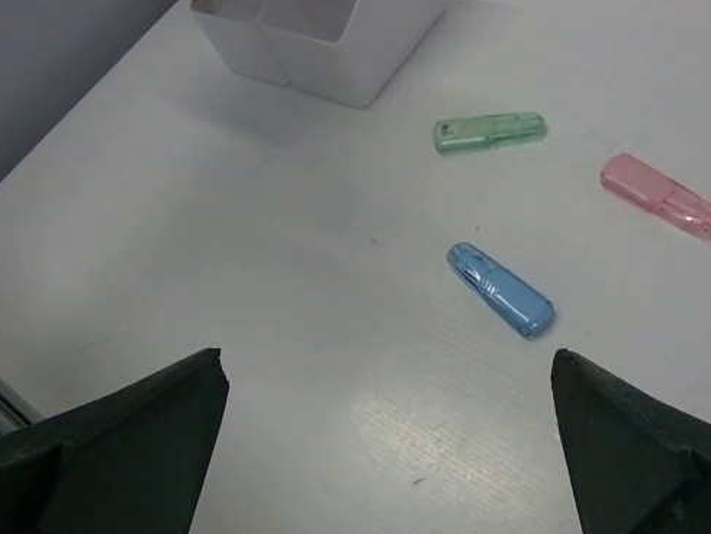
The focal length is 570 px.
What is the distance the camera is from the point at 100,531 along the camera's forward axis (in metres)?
0.094

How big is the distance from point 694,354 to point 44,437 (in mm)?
326

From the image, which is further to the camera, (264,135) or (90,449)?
(264,135)

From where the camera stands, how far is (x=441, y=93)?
0.486 m

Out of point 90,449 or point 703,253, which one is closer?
point 90,449

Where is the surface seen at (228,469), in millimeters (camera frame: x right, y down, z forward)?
(-82, 132, 372)

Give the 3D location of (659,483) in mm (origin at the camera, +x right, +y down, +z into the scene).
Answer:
(46, 33, 80)

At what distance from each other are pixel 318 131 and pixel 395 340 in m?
0.222

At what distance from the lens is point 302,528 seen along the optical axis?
0.335 m

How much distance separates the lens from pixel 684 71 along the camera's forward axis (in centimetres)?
41.3

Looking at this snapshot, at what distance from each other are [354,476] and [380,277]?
0.139m

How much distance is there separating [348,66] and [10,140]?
1.406 feet

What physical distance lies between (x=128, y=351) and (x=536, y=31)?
0.429m

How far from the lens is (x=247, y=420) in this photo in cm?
38.6

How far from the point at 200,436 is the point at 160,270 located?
37.5cm

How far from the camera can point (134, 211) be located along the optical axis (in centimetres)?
53.8

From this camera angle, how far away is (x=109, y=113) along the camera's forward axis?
63.5 centimetres

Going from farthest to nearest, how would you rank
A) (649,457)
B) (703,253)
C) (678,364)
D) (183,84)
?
(183,84) > (703,253) > (678,364) > (649,457)

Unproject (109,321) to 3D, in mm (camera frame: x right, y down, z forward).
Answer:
(-197, 44, 476)

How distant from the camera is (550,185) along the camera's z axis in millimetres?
401

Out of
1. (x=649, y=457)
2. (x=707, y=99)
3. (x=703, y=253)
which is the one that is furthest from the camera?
(x=707, y=99)

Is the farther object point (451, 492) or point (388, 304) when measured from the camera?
point (388, 304)

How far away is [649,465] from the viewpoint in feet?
0.275
